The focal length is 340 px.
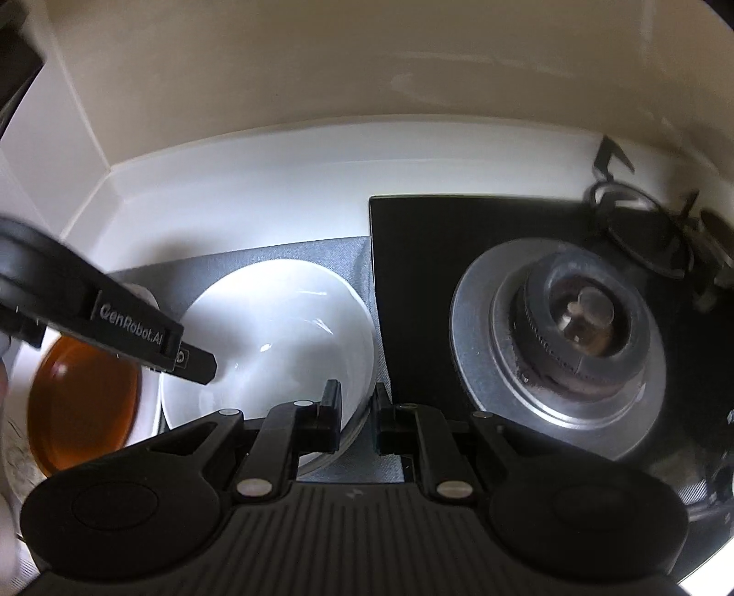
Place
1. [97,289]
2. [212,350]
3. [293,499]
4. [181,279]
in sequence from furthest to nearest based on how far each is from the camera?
[181,279] > [212,350] > [97,289] > [293,499]

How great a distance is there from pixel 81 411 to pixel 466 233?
1.238 feet

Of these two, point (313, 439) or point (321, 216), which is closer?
point (313, 439)

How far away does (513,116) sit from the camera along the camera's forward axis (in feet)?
1.100

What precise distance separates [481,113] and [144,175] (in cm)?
43.6

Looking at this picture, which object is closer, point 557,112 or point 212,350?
point 212,350

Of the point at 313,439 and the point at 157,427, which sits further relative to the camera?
the point at 157,427

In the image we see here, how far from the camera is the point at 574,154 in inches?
13.87

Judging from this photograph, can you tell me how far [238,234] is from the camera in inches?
12.76

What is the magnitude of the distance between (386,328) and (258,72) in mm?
300

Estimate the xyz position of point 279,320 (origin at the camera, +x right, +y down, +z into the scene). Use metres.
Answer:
(-0.043, 0.007, 0.185)

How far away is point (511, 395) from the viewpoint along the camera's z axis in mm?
210

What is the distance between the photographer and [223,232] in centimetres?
32.8

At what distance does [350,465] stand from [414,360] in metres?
0.088

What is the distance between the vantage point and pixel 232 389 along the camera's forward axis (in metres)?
0.179

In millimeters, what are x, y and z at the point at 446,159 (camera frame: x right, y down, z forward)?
(105, -178, 373)

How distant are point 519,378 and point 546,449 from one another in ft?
0.519

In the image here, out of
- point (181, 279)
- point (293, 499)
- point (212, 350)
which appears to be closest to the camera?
point (293, 499)

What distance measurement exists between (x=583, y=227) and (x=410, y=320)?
229mm

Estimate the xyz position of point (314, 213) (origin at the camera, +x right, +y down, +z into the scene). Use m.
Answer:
(-0.043, -0.095, 0.333)

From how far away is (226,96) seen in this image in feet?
1.022

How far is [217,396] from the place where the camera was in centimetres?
17.2

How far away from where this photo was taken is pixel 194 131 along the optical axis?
1.128 feet
